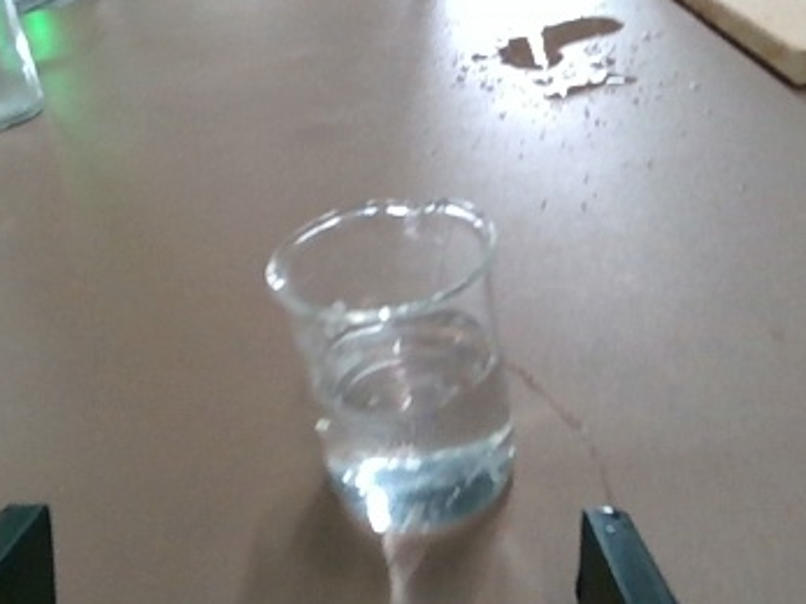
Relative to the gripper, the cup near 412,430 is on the right.
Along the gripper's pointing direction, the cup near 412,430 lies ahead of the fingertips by 1.1 inches.
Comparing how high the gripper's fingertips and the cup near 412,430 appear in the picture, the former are lower.
